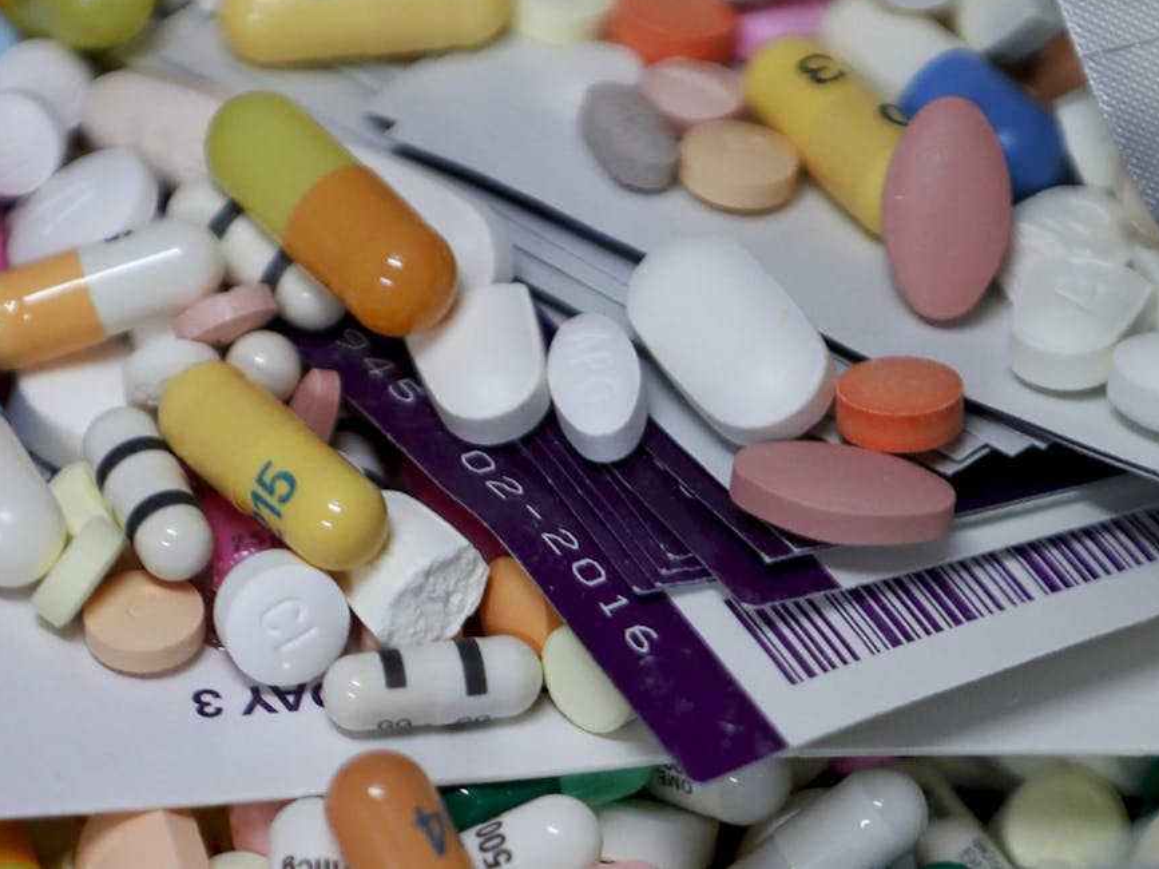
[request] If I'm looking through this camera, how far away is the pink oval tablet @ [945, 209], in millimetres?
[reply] ~196 millimetres
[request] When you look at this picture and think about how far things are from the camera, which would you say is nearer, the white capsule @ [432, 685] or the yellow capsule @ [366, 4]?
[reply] the white capsule
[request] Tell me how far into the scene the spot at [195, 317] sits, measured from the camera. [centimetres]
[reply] ~20.1 centimetres
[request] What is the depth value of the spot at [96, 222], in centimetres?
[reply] ~20.9 centimetres
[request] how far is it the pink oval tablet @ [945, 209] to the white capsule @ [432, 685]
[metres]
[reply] ~0.050 metres
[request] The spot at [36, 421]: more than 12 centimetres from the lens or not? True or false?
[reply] true
